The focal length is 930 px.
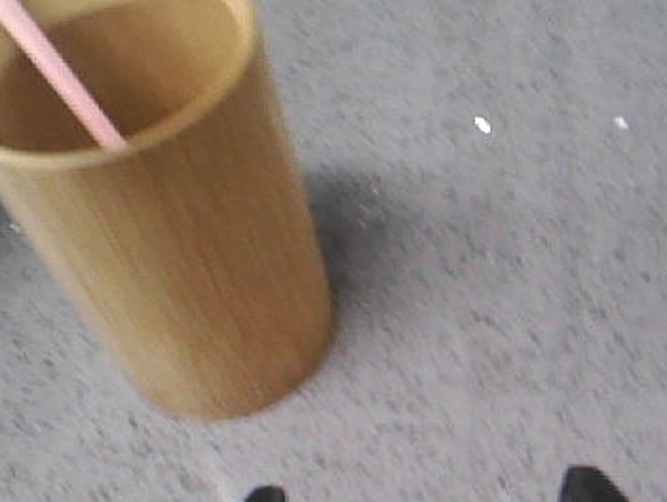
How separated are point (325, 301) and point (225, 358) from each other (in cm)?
4.9

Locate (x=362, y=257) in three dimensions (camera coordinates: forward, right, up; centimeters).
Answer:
(36.4, 1.1, -0.3)

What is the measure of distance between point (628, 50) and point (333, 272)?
176mm

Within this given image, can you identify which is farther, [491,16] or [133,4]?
[491,16]

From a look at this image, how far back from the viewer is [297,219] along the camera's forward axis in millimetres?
288

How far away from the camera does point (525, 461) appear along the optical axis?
300 mm

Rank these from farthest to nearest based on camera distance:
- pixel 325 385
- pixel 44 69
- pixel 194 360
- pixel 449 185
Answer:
1. pixel 449 185
2. pixel 325 385
3. pixel 194 360
4. pixel 44 69

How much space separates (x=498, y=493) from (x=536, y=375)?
4.6 cm

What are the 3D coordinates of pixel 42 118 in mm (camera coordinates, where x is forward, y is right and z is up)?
(281, -83, 38)

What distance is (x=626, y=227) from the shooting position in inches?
14.00

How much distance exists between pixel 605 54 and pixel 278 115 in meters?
0.212

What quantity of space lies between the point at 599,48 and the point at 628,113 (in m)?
0.043

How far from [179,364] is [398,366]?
0.258 ft

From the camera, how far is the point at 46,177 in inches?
8.96

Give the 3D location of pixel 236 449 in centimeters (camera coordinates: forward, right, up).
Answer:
(31.8, -3.3, -6.7)

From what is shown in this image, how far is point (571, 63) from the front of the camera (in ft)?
1.373

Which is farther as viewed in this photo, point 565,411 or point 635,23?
point 635,23

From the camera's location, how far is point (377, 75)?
0.431m

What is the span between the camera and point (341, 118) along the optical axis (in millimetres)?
416

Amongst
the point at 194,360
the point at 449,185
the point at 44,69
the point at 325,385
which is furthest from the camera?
the point at 449,185

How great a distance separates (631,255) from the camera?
0.347 m

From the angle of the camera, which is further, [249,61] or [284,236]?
[284,236]

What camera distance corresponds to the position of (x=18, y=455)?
0.330 meters
